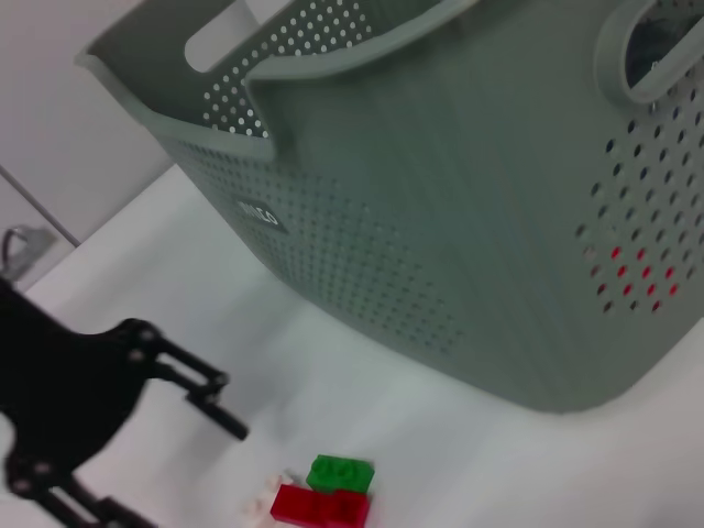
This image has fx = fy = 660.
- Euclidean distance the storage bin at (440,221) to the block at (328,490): 17.0 centimeters
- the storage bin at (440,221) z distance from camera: 22.1 centimeters
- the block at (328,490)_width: 1.6 centimeters
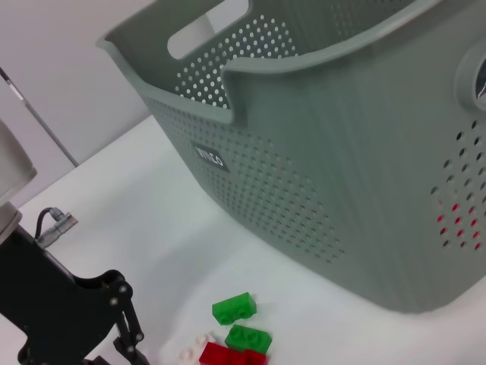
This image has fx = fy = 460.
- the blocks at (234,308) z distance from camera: 35.9 centimeters
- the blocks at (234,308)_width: 1.7 centimeters
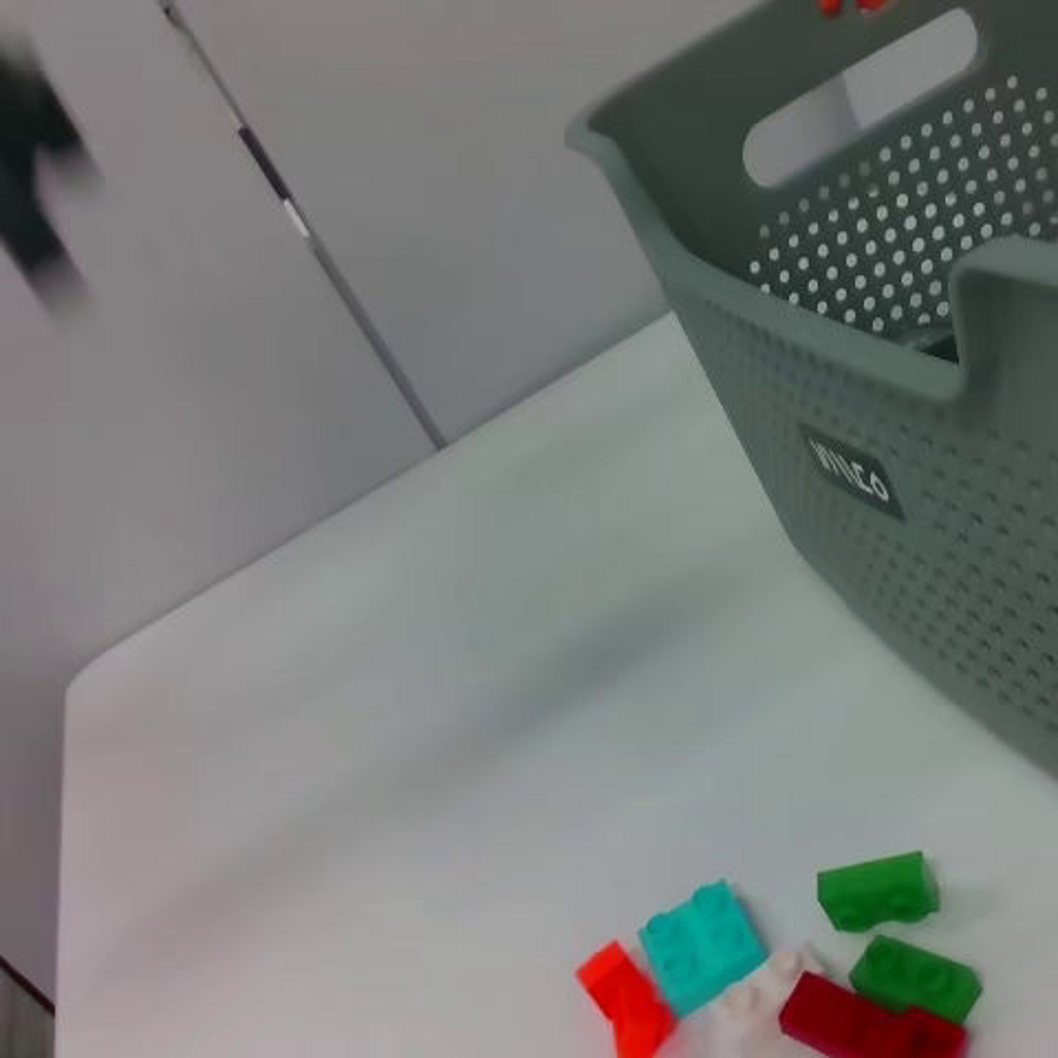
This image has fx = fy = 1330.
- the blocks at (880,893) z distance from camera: 38.2 centimeters
